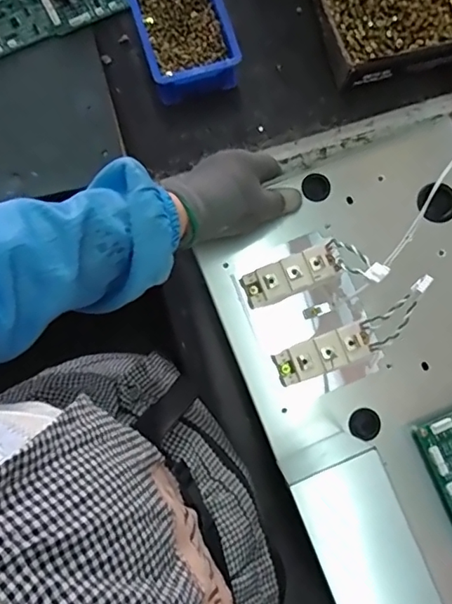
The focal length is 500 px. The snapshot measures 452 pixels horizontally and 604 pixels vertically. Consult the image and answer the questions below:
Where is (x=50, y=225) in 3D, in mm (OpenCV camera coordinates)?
(-125, -55, 366)

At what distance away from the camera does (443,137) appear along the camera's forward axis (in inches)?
20.16

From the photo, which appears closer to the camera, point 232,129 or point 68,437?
point 68,437

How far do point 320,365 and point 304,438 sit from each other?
2.86 inches

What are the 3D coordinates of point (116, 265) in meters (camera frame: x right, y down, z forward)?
(-0.087, -0.030, 0.405)

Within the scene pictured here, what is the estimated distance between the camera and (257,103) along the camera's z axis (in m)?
0.59

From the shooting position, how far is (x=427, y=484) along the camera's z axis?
48.3cm

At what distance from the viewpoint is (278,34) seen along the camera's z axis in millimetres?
589

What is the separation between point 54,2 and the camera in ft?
1.94

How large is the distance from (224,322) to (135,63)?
330 mm

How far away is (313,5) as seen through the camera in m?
0.59

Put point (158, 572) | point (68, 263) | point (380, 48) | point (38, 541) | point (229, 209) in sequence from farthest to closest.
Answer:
point (380, 48)
point (229, 209)
point (68, 263)
point (158, 572)
point (38, 541)

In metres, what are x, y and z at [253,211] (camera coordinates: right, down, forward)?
(0.025, -0.083, 0.457)

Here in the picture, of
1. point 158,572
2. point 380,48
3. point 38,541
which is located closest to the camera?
point 38,541

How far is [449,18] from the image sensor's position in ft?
1.82

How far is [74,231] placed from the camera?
0.37 m

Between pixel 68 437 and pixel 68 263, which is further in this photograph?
pixel 68 263

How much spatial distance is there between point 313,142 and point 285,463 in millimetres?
356

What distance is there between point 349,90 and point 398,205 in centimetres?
17.0

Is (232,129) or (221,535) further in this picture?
(232,129)

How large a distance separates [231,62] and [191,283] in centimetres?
24.4

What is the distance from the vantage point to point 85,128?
0.57 m

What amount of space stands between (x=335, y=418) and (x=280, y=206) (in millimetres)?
208
